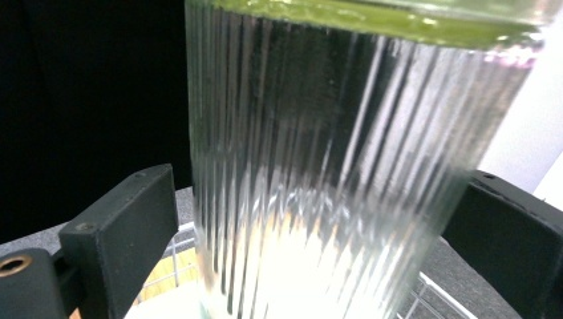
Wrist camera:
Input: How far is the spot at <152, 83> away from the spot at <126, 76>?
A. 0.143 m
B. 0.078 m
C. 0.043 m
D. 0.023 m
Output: B. 0.078 m
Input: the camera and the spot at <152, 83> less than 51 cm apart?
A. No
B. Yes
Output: A. No
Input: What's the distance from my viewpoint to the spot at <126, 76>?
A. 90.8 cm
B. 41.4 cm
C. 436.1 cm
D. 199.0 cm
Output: A. 90.8 cm
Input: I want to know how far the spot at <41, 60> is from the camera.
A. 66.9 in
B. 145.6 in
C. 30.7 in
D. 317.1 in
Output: C. 30.7 in
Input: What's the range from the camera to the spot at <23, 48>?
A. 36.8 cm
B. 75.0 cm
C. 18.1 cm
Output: B. 75.0 cm
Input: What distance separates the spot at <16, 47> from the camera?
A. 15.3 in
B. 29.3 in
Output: B. 29.3 in
